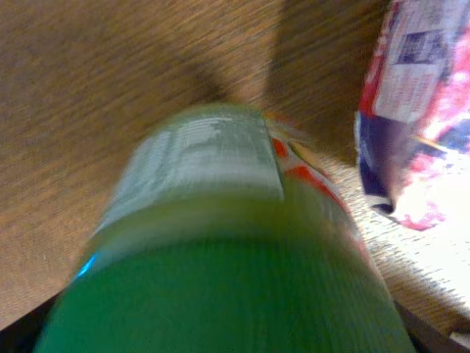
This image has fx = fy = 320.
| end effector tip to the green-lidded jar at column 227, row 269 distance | 4.6 centimeters. |
